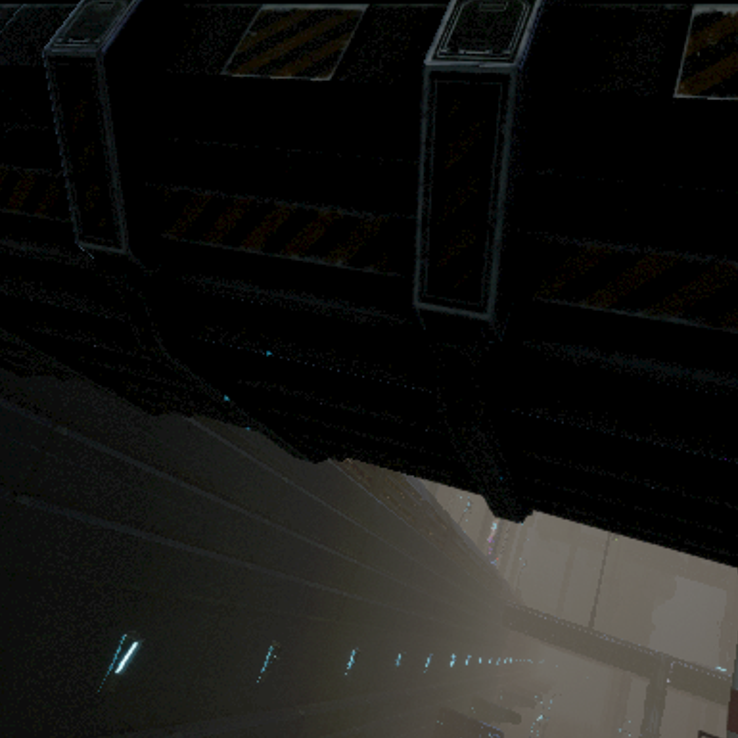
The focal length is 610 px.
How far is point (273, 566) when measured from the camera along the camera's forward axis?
14.0 metres

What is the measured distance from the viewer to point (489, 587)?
4522cm

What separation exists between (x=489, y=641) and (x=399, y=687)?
23.7 metres

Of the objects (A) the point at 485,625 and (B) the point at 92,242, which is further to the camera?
(A) the point at 485,625

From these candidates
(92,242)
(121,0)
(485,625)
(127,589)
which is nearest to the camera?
(121,0)

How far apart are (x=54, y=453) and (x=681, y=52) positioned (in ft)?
27.5

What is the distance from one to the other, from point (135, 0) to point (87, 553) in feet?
27.8

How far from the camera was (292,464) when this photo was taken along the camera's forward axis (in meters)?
13.8

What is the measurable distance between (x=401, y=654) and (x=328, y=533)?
39.9 feet

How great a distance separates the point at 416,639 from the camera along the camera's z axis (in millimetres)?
27653

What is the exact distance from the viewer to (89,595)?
946cm

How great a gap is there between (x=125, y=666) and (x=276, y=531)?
13.0ft

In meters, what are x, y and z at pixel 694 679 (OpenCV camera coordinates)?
(24.74, 23.48, 45.51)

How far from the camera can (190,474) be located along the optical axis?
10674mm

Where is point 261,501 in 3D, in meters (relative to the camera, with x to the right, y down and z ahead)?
(-2.14, 2.69, 12.84)

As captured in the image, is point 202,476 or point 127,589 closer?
point 127,589

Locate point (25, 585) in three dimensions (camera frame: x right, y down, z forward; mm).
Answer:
(-4401, 2793, 8438)

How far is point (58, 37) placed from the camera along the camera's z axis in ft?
6.72

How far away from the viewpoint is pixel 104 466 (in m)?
8.88

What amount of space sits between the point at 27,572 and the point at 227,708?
7.41 meters

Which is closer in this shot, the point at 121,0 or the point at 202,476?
the point at 121,0

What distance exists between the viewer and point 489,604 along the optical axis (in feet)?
146

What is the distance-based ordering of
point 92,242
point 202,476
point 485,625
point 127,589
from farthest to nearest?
point 485,625
point 202,476
point 127,589
point 92,242
